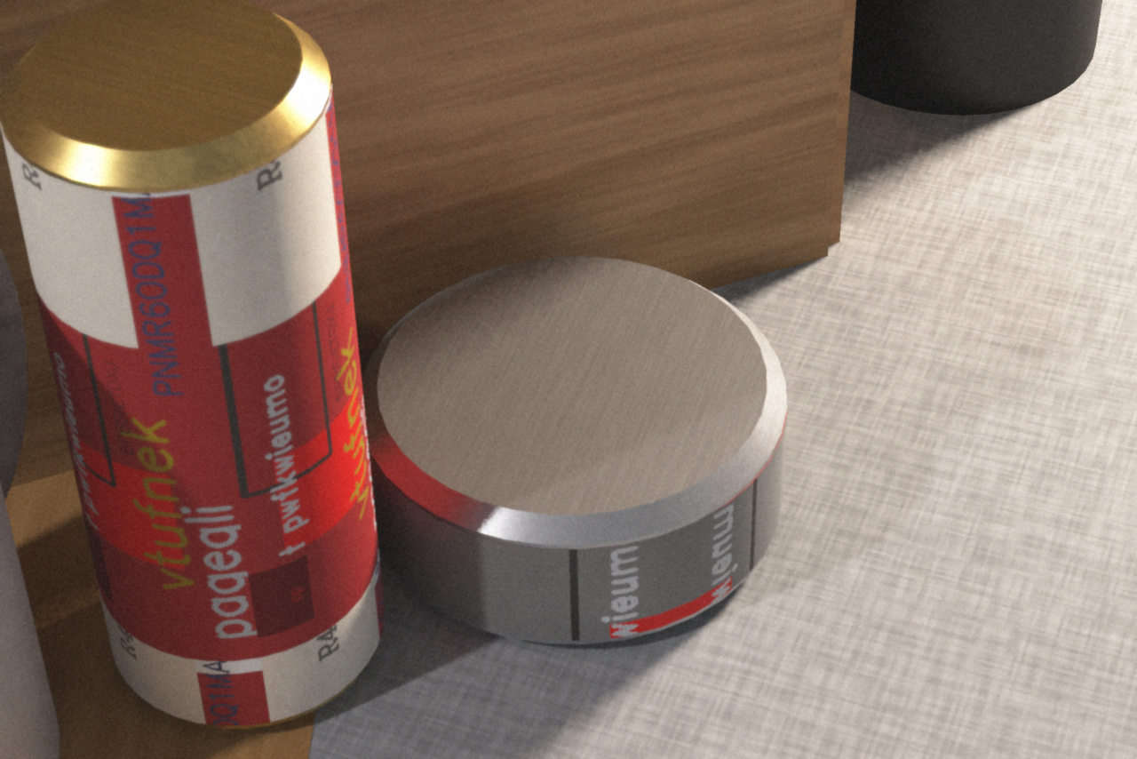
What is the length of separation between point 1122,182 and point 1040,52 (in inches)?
1.57

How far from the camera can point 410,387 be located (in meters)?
0.481

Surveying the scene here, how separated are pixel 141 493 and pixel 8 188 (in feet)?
0.267

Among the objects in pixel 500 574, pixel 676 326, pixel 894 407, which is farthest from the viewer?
pixel 894 407

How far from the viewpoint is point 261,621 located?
438 millimetres

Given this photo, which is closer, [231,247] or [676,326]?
[231,247]

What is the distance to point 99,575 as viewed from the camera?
1.474 ft

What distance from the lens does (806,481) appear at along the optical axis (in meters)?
0.509

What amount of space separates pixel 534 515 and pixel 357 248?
85mm

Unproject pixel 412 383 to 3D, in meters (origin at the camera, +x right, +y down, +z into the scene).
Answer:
(-0.031, 0.001, 0.482)

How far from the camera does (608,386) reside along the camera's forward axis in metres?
0.480

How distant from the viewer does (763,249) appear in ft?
1.823

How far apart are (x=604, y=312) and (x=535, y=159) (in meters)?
0.039

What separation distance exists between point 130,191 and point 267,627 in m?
0.100

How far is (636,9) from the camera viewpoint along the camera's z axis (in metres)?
0.499

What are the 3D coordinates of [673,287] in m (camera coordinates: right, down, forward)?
(0.022, -0.019, 0.502)

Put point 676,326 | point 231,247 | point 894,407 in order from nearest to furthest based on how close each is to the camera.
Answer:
1. point 231,247
2. point 676,326
3. point 894,407

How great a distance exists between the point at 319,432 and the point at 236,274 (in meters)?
0.043

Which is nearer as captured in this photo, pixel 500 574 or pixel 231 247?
pixel 231 247

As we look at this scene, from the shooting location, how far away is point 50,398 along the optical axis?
502 mm

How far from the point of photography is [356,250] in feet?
1.671

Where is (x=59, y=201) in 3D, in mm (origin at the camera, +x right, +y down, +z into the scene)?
(-79, -28, 380)

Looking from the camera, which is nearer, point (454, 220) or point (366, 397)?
point (366, 397)
